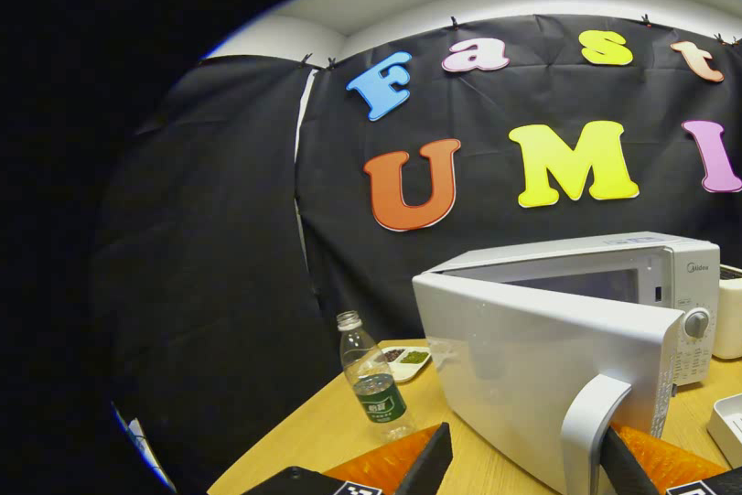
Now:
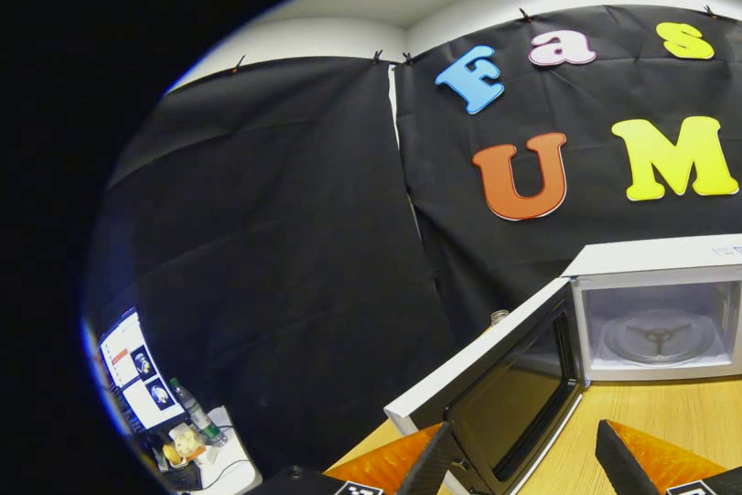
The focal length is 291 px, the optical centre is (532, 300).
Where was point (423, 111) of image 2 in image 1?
[327, 117]
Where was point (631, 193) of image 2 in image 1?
[523, 199]
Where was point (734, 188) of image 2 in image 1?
[633, 191]
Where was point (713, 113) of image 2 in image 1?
[617, 118]
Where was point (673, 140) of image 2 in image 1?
[572, 145]
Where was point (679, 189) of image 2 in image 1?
[574, 194]
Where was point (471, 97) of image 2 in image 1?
[376, 103]
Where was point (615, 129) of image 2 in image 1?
[512, 135]
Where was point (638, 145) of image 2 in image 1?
[534, 151]
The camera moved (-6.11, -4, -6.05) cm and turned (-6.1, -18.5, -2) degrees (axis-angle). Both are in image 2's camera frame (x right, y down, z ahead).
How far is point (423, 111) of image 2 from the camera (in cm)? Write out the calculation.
Same point in image 1: (327, 117)
Lens distortion: too large to triangulate
Depth: about 76.6 cm
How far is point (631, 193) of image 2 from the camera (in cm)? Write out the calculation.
Same point in image 1: (523, 199)
Lens distortion: too large to triangulate
Depth: about 73.3 cm
